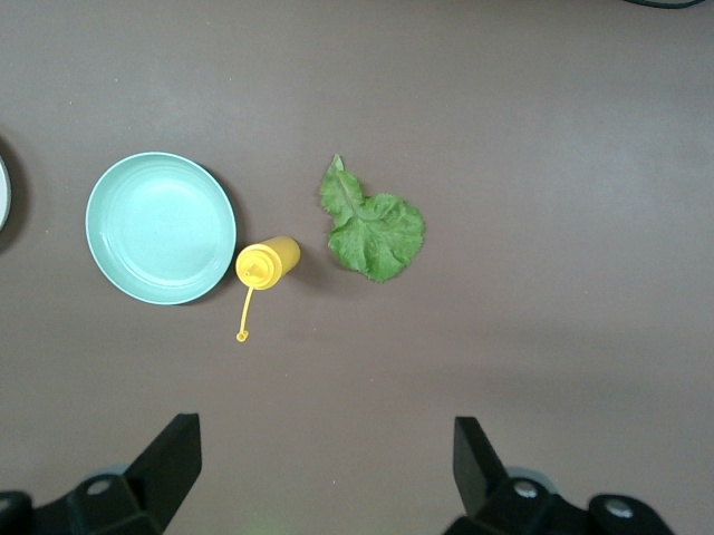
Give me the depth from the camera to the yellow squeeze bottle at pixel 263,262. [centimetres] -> 42.9 centimetres
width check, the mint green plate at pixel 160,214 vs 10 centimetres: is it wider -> Yes
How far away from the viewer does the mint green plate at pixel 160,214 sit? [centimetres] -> 57.4 centimetres
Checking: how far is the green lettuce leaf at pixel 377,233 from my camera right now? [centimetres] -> 56.1 centimetres
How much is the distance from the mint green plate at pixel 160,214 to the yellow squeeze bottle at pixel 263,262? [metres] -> 0.234 metres
